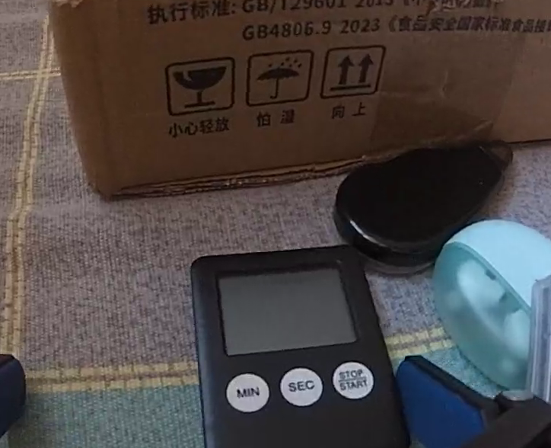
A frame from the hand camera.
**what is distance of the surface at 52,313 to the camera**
About 15.9 cm

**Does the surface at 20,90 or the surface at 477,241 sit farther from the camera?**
The surface at 20,90

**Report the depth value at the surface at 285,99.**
About 17.4 cm

